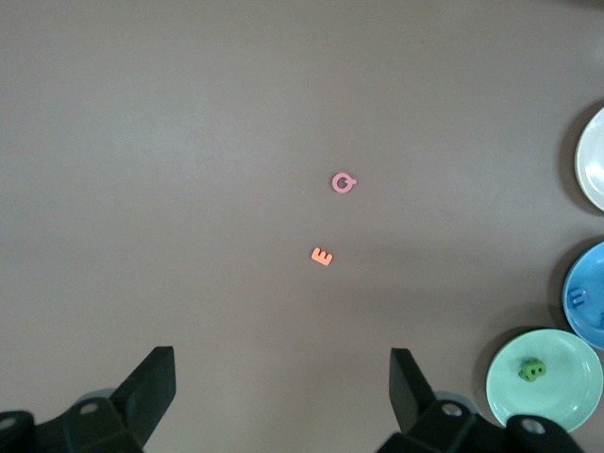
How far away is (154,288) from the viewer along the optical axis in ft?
2.048

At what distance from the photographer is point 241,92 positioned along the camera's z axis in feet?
1.930

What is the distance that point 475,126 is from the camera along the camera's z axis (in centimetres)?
59.6

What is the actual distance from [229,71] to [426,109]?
1.060 feet

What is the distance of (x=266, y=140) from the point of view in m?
0.597

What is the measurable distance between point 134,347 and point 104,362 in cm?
6.2

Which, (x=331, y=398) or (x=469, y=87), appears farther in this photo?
(x=331, y=398)

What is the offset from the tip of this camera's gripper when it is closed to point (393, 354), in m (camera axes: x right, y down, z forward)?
(0.044, -0.014, -0.023)

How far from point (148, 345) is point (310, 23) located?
0.604 metres

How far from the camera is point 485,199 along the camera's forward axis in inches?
23.98

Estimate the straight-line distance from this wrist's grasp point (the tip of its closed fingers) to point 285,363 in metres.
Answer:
0.507

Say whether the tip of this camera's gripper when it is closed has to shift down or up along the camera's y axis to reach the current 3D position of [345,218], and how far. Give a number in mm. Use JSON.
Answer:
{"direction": "up", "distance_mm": 82}

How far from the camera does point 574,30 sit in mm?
579

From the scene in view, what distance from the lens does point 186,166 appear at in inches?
23.67

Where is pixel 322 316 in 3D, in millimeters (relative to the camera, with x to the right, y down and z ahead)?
(30, 148, 631)

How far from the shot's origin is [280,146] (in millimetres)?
598

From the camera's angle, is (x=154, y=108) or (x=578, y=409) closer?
(x=154, y=108)

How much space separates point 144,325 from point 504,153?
67.5 cm

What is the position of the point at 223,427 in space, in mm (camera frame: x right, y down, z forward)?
(-147, 354, 654)

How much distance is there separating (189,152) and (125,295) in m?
0.269

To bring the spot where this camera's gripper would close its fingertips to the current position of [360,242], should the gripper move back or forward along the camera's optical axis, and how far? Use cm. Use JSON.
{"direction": "forward", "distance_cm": 45.2}

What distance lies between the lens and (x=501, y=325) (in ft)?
2.078

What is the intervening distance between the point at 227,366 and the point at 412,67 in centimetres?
59.1

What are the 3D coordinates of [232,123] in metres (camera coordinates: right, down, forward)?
(-0.118, -0.174, 0.594)

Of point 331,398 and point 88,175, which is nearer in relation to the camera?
point 88,175
